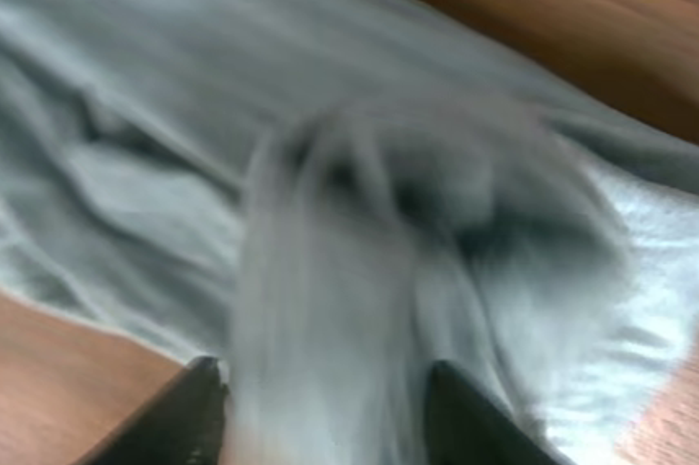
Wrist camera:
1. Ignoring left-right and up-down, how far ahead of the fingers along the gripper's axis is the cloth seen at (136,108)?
93 mm
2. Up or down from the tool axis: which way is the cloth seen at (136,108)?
up
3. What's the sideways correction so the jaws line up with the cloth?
left by 60 mm
